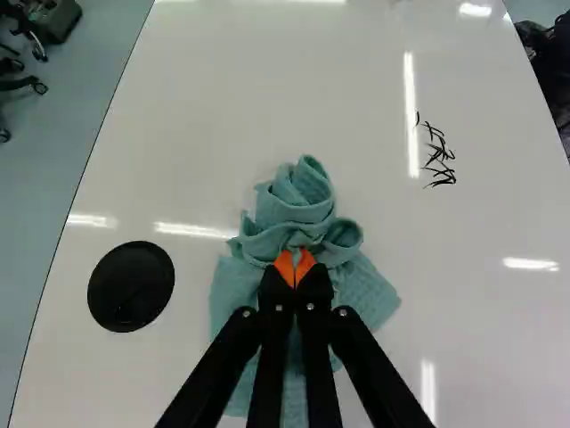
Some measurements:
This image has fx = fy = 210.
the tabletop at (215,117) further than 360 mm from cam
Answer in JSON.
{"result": false}
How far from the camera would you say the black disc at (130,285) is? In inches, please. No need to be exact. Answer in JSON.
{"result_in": 8}
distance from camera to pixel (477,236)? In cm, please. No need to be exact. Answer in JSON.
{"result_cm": 23}
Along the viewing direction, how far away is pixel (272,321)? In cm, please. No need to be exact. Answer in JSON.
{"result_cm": 12}
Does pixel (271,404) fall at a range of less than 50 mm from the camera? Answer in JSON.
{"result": false}
